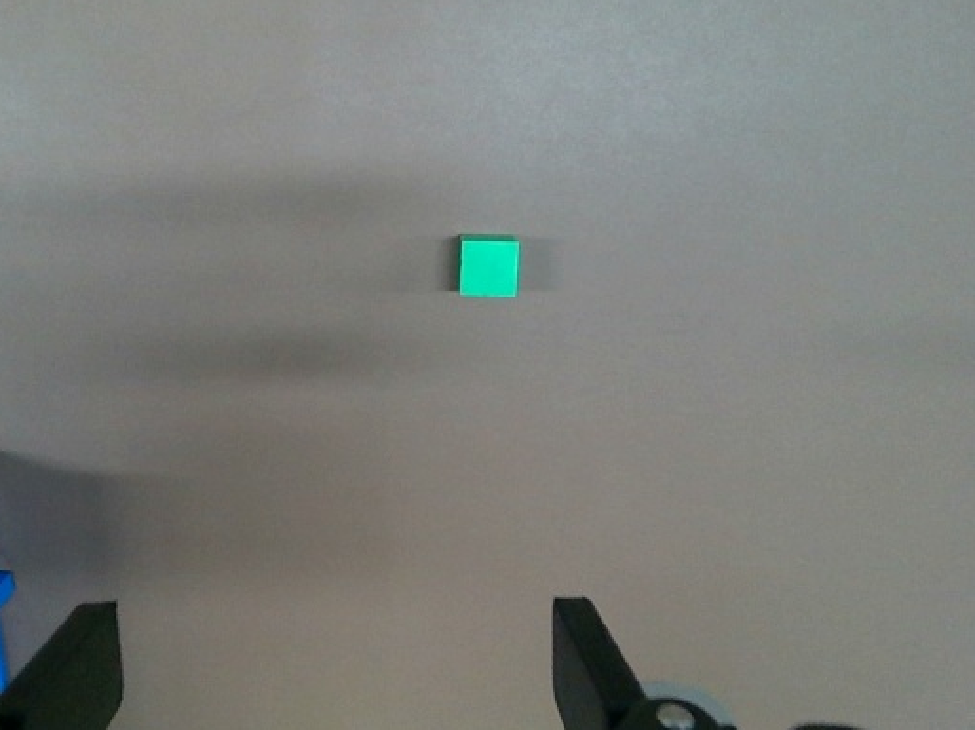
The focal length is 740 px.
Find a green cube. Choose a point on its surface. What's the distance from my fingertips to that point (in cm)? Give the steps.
Where the fingertips would meet: at (338, 613), depth ≈ 16.4 cm
Green cube: at (489, 257), depth ≈ 46.0 cm
Ahead = object depth − fingertip depth = 46.0 − 16.4 = 29.6 cm
Right of the fingertips ≈ 7.5 cm
Down from the fingertips ≈ -11.4 cm
Distance = √(ahead² + right² + down²) = √(29.6² + 7.5² + (-11.4)²) = 32.6 cm
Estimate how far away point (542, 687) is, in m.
0.583
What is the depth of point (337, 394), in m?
0.528
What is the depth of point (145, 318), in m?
0.523
